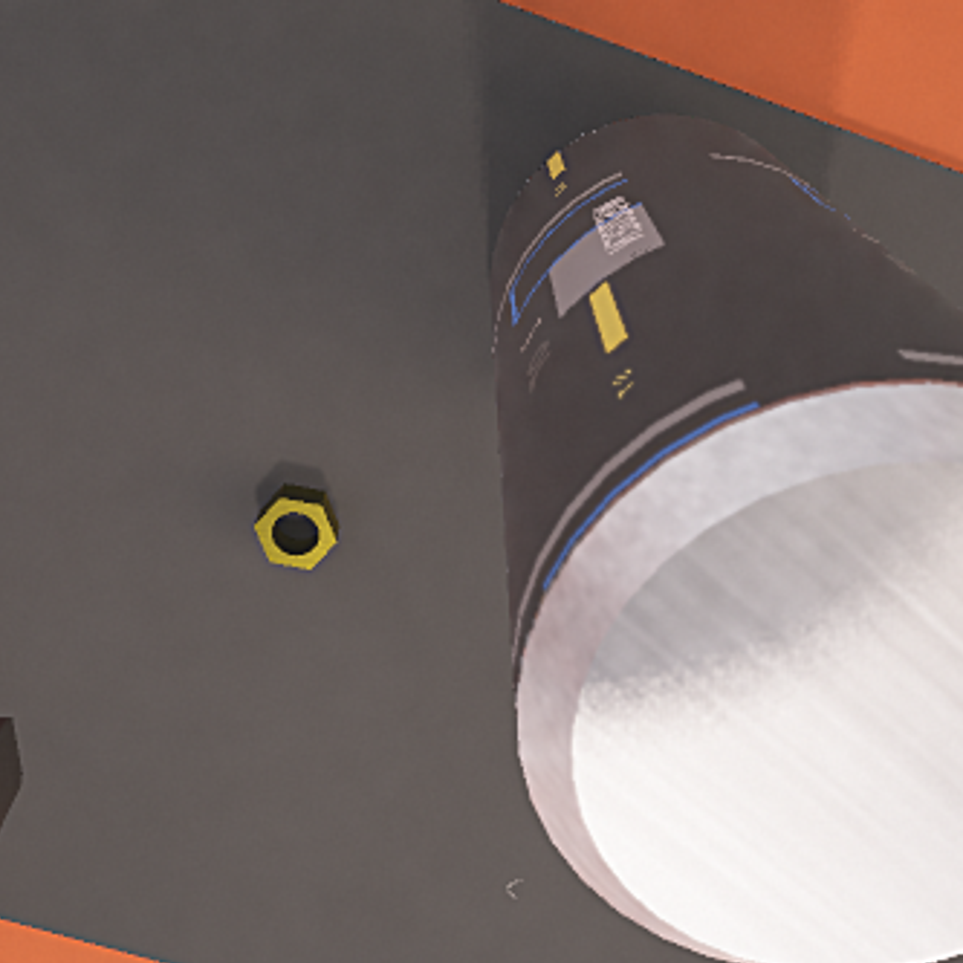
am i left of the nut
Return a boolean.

false

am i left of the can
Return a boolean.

true

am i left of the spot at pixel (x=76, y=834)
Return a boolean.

false

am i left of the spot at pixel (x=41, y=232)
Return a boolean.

false

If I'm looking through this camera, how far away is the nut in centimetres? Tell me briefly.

In this image, the depth of the nut is roughly 23.7 centimeters.

